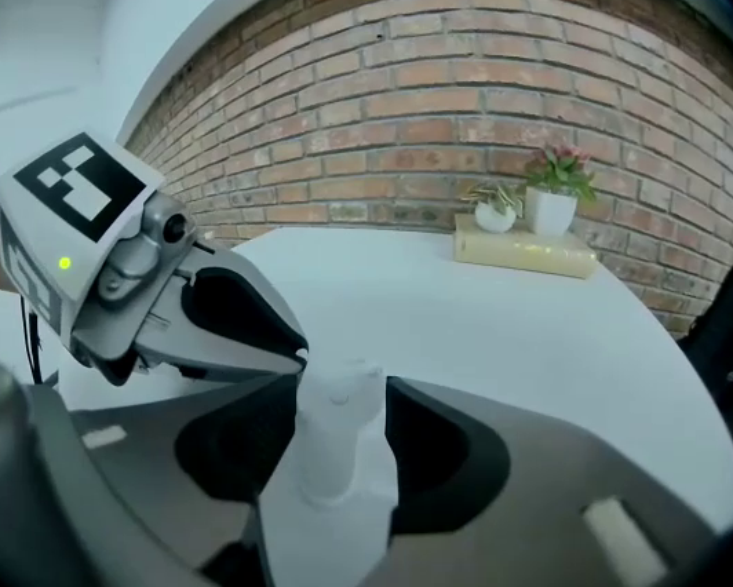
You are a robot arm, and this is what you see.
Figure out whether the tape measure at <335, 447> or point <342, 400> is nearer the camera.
The tape measure at <335, 447>.
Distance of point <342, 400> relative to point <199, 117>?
979 millimetres.
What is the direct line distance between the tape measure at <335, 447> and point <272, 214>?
634 millimetres.
